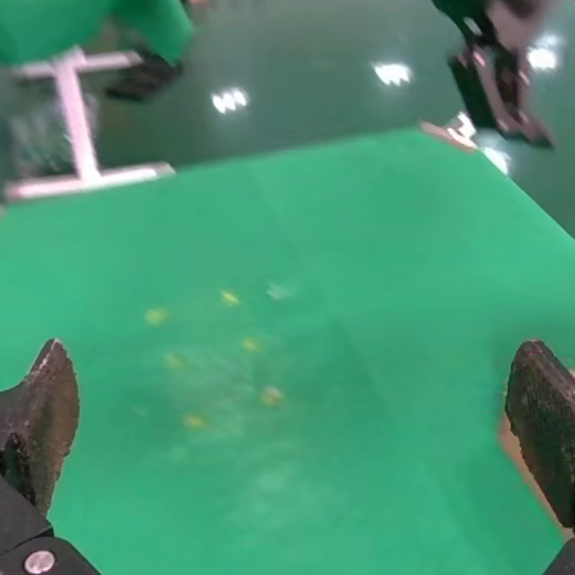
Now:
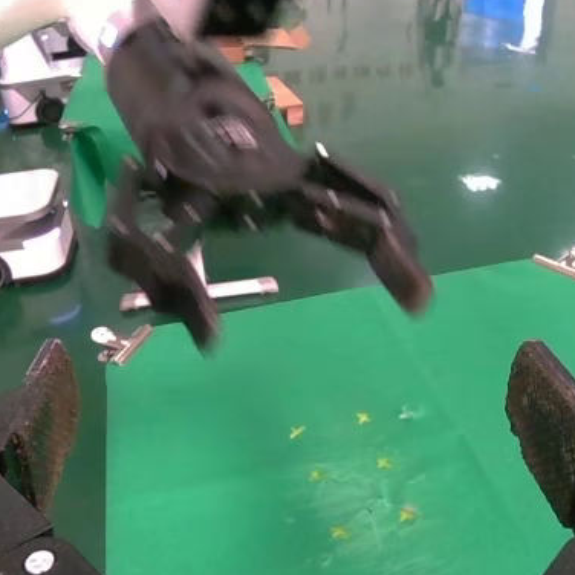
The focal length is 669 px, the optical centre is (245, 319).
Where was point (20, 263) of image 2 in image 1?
out of view
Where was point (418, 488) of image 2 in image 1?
[284, 370]
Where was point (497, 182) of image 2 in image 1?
[405, 68]
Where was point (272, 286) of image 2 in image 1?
[168, 171]
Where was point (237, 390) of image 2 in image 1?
[93, 272]
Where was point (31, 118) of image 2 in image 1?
out of view
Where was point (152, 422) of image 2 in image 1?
out of view
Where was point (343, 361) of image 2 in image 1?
[213, 239]
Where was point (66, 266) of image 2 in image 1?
out of view
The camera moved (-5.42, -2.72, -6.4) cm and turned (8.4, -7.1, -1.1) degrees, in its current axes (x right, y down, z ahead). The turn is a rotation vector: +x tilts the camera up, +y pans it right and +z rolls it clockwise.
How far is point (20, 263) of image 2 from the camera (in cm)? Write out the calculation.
In image 1: out of view, so can't triangulate
Estimated depth ≈ 220.3 cm
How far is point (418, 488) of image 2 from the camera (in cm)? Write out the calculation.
In image 1: (284, 370)
Lens distortion: small
Without the rotation = (284, 370) rotated by (-8.4, 7.1, 1.1) degrees = (368, 474)
Parallax in x = 368 - 418 = -50 px
Pixels from centre = 368 - 245 = 123 px
Depth = (focal length × move right - pixels from centre × move ahead) / parallax = (669 × (-5.42) - 123 × (-6.4)) / (-50) = (-3625.98 - (-787.2)) / (-50) = -2838.78 / (-50) = 56.8 cm
